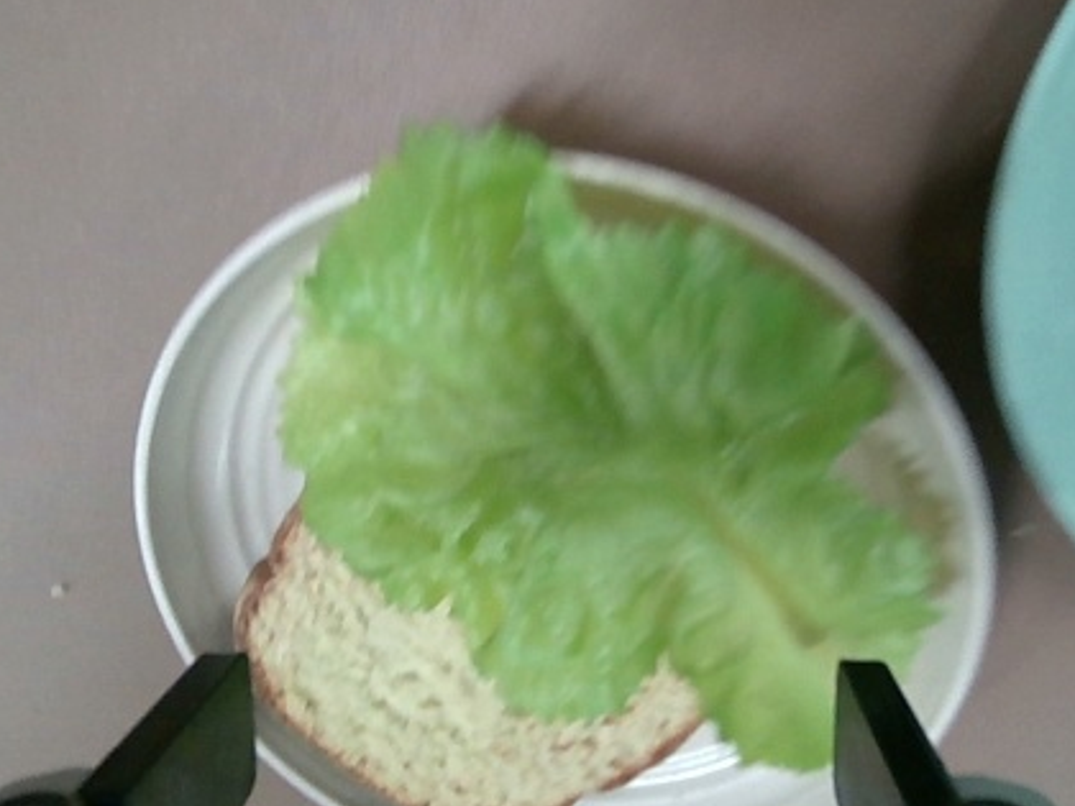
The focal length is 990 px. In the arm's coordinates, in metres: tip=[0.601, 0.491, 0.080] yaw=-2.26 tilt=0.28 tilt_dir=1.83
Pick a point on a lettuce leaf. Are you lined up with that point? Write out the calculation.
Lettuce leaf: pixel (592, 446)
Spot straight below the gripper: (595, 559)
Error right in the image ≈ -0.001 m
Error up in the image ≈ 0.022 m
Image right, in the arm's axes = (cos(yaw), sin(yaw)) = (cos(-2.26), sin(-2.26)) = (-0.636, -0.772)
Image up, in the arm's axes = (-sin(yaw), cos(yaw)) = (0.772, -0.636)
Move = error right × image right + error up × image up = -0.001 × (-0.636, -0.772) + 0.022 × (0.772, -0.636) = (0.018, -0.013) m
Target = tip + move = (0.601, 0.491) + (0.018, -0.013) = (0.619, 0.478) m
Distance to move = √(0.018² + (-0.013)²) = 0.022 m
Lined up (within 0.02 m)? 0.022 ≥ 0.02, so no
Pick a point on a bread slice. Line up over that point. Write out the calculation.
Bread slice: pixel (410, 692)
Spot straight below the gripper: (595, 559)
Error right in the image ≈ -0.049 m
Error up in the image ≈ -0.054 m
Image right, in the arm's axes = (cos(yaw), sin(yaw)) = (cos(-2.26), sin(-2.26)) = (-0.636, -0.772)
Image up, in the arm's axes = (-sin(yaw), cos(yaw)) = (0.772, -0.636)
Move = error right × image right + error up × image up = -0.049 × (-0.636, -0.772) + (-0.054) × (0.772, -0.636) = (-0.011, 0.072) m
Target = tip + move = (0.601, 0.491) + (-0.011, 0.072) = (0.590, 0.563) m
Distance to move = √((-0.011)² + 0.072²) = 0.073 m
Already lined up (within 0.02 m)? 0.073 ≥ 0.02, so no
